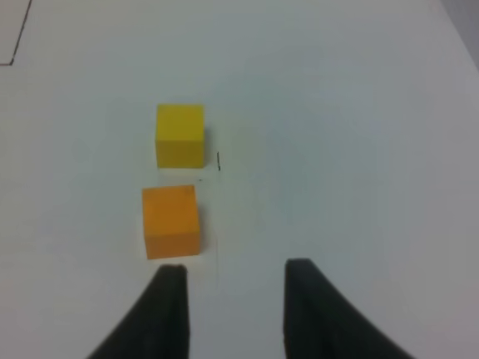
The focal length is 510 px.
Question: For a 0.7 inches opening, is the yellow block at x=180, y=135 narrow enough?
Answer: no

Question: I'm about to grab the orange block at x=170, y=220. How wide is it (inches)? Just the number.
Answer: 1.5

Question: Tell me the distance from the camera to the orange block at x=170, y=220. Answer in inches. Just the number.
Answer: 14.1

